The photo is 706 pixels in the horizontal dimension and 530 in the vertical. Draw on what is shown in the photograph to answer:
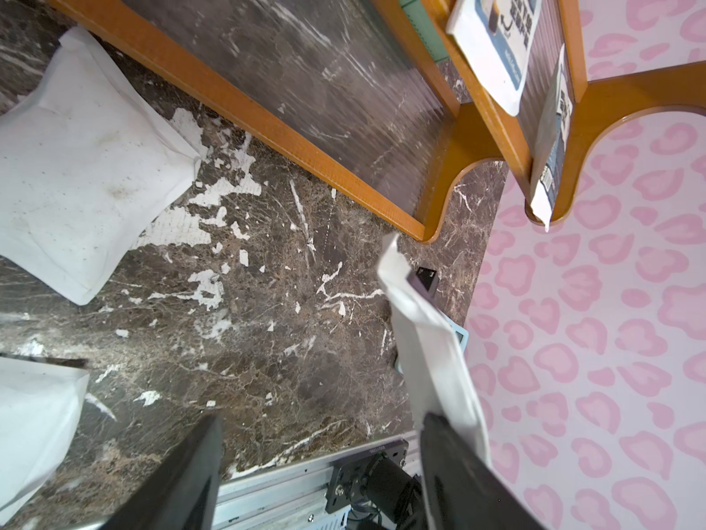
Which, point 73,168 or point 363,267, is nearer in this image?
point 73,168

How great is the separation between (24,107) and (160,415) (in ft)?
0.70

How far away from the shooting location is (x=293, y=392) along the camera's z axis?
0.33 m

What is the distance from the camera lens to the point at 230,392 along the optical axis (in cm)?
27.1

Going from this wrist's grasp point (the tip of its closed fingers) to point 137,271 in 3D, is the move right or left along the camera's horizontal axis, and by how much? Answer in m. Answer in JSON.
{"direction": "left", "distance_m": 0.144}

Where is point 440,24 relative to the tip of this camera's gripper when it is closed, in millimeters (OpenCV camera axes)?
(51, -157, 50)

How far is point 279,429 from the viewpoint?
0.33 metres

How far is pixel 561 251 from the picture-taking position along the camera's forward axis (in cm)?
68.6

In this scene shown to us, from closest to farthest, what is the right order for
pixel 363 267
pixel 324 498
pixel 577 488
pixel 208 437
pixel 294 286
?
1. pixel 208 437
2. pixel 294 286
3. pixel 363 267
4. pixel 324 498
5. pixel 577 488

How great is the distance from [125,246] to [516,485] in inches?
31.70

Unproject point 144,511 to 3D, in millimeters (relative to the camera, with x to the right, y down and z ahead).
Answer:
(-43, 47, 56)

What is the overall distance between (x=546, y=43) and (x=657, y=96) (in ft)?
0.47

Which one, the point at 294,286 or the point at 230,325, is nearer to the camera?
the point at 230,325

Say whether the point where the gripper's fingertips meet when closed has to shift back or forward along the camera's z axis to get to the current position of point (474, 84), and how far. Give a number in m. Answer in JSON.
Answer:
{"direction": "forward", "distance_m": 0.083}

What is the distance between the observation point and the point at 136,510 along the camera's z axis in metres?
0.06

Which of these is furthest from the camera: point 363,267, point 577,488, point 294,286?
point 577,488

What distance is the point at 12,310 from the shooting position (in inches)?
6.06

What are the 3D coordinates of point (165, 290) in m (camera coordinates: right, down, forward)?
(-0.144, 0.018, 0.213)

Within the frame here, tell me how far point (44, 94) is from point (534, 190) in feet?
1.08

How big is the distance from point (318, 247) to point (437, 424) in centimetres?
24.7

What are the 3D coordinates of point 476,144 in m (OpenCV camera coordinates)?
(0.156, -0.146, 0.400)

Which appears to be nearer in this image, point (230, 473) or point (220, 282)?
point (220, 282)

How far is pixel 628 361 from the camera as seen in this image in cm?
59.2

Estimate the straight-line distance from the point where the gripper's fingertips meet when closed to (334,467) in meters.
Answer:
0.39

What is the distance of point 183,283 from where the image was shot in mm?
222

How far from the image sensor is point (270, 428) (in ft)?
1.04

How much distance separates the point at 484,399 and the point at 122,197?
77.1 cm
